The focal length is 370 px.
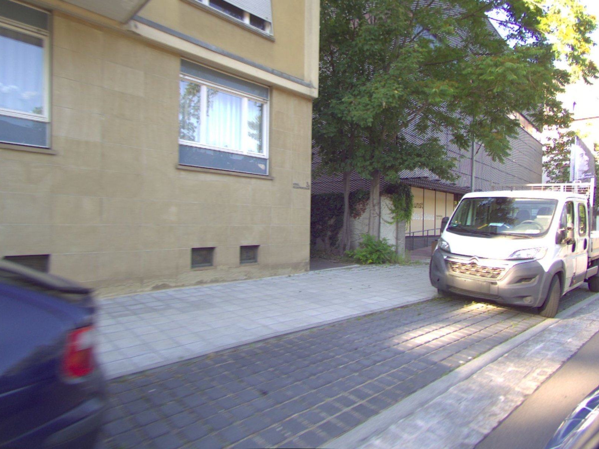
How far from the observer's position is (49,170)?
5.70m

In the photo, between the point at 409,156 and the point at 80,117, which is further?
the point at 409,156

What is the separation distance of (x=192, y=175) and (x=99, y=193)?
179 cm

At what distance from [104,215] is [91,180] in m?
0.60

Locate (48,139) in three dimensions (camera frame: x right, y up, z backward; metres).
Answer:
(-3.98, 1.30, -5.78)

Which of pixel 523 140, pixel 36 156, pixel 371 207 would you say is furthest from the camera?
pixel 523 140

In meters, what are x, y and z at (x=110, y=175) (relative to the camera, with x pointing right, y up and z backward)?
(-3.27, 0.82, -6.34)

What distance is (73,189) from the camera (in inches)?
234

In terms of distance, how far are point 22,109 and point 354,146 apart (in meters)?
10.2

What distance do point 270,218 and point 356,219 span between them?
16.7 ft

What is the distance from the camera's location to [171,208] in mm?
7146

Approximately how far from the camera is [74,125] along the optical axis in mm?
5931

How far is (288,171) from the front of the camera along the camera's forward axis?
933 cm

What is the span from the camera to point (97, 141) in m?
6.19

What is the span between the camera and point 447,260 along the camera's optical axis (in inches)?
269

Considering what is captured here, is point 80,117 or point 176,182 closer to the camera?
point 80,117

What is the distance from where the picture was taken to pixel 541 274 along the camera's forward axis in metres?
5.96

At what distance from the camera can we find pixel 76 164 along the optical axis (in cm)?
596

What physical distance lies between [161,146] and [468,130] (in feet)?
41.6

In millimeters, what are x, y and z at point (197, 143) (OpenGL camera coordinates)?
(-2157, 1654, -7781)

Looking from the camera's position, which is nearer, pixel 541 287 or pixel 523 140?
pixel 541 287

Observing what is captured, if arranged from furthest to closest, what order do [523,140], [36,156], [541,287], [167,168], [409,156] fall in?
[523,140], [409,156], [167,168], [541,287], [36,156]

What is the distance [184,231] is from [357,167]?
18.6 feet
